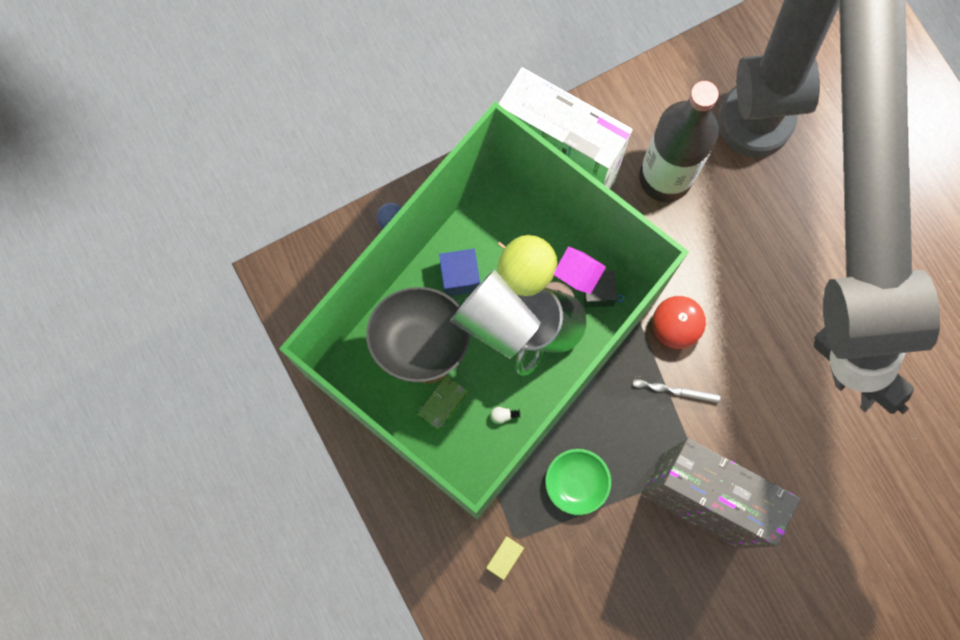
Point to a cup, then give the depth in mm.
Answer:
[497, 316], 1404 mm

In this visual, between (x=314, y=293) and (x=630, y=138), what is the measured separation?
494mm

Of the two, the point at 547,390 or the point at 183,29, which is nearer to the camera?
the point at 547,390

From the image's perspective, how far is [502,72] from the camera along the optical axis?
8.024 feet

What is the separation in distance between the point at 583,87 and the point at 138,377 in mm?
1117

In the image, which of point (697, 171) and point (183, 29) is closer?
point (697, 171)

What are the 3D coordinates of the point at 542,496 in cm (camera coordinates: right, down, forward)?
(8.3, 23.4, 158.2)

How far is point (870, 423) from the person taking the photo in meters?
1.600

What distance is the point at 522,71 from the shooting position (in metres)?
1.484

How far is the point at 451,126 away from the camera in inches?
95.38

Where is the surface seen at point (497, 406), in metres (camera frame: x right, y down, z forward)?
(0.024, 0.116, 1.604)

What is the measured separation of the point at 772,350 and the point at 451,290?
44.4 centimetres

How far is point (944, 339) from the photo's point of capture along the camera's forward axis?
162.3 cm

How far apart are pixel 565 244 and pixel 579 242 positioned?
0.064 ft

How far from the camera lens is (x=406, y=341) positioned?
1508 mm

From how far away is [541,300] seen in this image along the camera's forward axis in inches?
63.22

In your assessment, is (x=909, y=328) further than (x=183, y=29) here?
No

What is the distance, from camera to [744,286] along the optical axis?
5.376 ft
